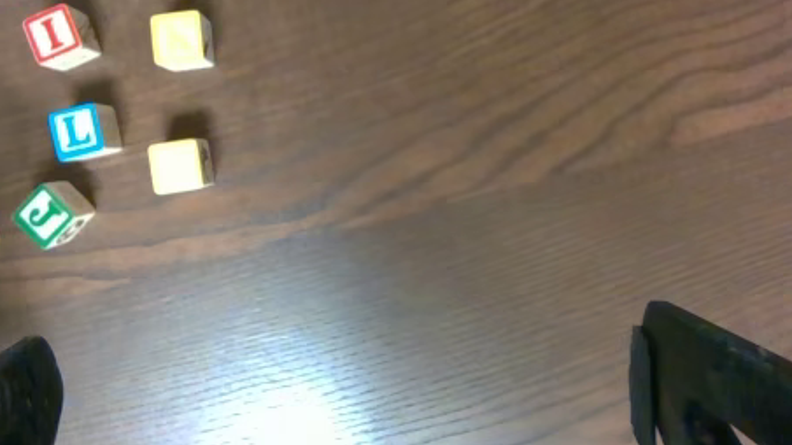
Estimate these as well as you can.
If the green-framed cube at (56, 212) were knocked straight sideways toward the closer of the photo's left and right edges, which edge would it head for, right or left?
left
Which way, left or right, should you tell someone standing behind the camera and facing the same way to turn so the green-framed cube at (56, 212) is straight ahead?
left
